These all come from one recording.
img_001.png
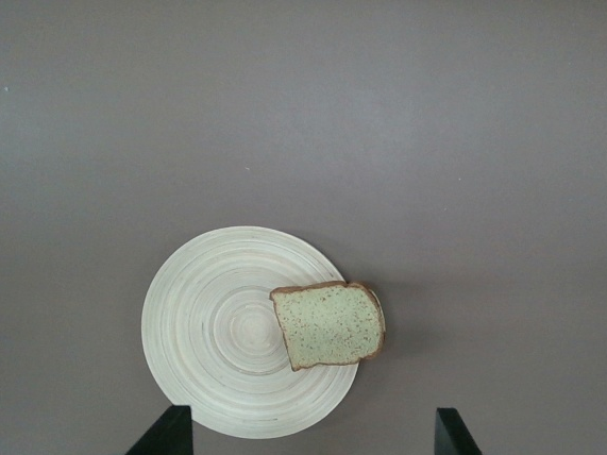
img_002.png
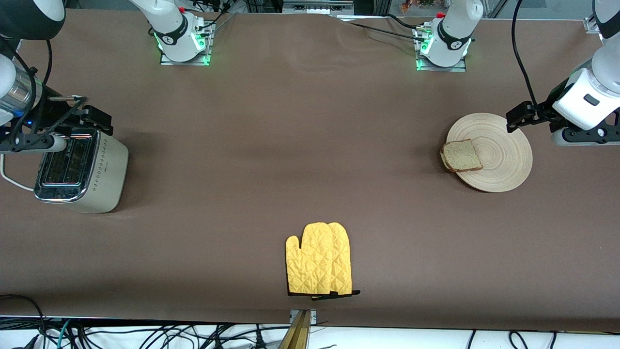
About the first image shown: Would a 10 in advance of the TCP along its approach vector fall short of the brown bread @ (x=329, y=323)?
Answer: Yep
